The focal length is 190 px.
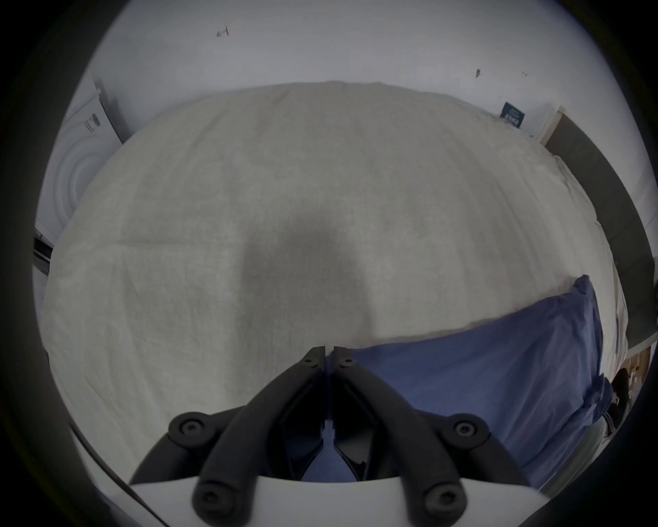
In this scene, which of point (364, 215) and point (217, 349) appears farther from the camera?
point (364, 215)

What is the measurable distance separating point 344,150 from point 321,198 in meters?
0.097

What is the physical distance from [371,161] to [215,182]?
0.635 feet

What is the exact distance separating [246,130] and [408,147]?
263 mm

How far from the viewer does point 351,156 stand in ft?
0.717

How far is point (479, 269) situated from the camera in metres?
0.158

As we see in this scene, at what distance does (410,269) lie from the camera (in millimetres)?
156

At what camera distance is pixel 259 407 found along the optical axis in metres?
0.055

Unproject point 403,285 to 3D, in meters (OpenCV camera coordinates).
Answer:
(0.060, 0.017, 0.150)

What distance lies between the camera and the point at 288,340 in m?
0.130

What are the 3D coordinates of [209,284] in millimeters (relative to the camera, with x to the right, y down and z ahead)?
(-101, 18, 143)

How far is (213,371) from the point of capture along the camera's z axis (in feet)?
0.381

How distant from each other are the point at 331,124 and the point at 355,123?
43mm

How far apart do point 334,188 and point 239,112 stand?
0.345 meters

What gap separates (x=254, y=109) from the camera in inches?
12.22

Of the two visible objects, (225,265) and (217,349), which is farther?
(225,265)

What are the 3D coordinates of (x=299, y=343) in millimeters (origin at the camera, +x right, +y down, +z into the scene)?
(-22, 57, 130)

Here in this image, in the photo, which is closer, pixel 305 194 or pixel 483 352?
pixel 483 352

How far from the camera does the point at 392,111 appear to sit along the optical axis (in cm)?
31.7

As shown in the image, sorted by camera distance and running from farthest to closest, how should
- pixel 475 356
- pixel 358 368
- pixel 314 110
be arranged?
pixel 314 110, pixel 475 356, pixel 358 368

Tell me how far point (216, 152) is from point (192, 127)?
0.205 meters

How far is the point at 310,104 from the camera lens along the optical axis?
31.5 centimetres

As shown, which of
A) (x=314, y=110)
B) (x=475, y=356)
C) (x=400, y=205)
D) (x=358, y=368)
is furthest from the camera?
(x=314, y=110)
